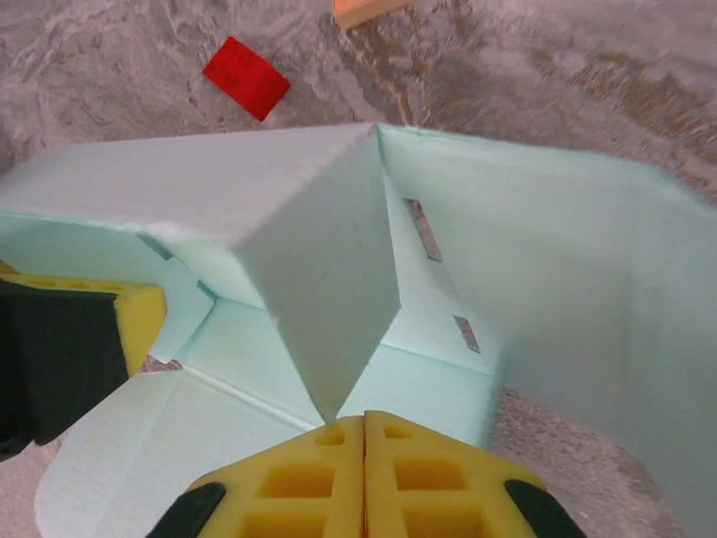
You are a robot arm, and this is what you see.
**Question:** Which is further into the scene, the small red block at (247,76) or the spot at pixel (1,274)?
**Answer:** the small red block at (247,76)

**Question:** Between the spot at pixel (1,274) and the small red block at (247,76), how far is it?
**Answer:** about 0.187 meters

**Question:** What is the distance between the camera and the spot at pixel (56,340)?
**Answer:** about 0.152 meters

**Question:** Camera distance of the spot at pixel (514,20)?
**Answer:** about 0.242 meters

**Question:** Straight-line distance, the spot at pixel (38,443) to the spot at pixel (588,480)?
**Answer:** about 0.222 meters

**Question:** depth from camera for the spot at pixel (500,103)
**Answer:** about 0.237 meters

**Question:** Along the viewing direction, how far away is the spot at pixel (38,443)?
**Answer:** about 0.158 meters

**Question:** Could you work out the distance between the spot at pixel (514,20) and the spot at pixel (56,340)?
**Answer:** about 0.269 meters

